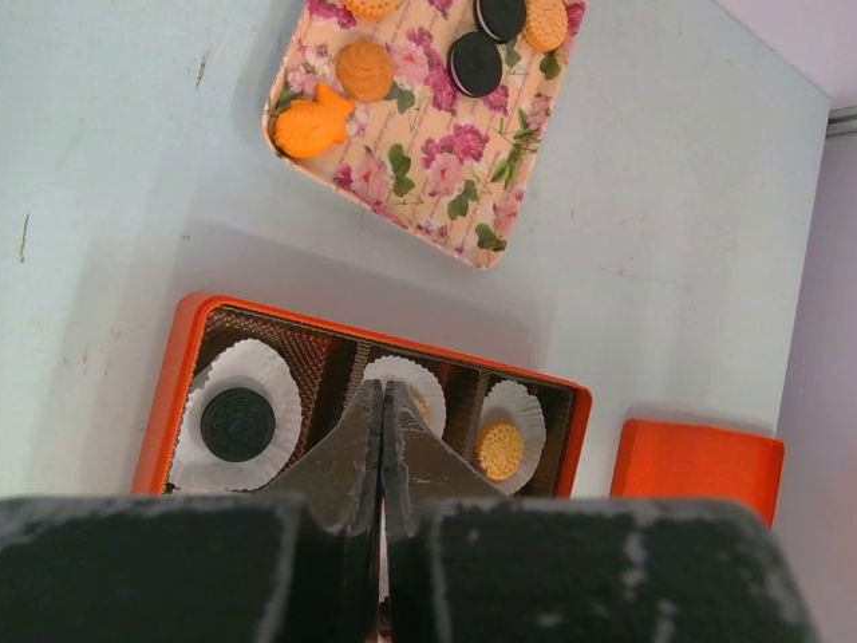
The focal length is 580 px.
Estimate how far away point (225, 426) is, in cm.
35.3
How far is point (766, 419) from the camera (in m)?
0.738
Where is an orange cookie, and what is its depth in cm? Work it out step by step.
Location: (364, 66)
Edges: (365, 39), (365, 101)
Span in the image = 101 - 39 = 62 px
Actual span ≈ 4.0 cm
Distance = focal length · actual span / span in the image = 580 · 4.0 / 62 = 37.4 cm
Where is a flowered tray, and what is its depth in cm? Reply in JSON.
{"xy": [431, 164], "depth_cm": 43.0}
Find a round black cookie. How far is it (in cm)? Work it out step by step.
Location: (239, 421)
Edges: (201, 424), (275, 424)
Span in the image = 275 - 201 = 74 px
Actual span ≈ 4.6 cm
Distance = focal length · actual span / span in the image = 580 · 4.6 / 74 = 36.1 cm
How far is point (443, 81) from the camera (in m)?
0.428
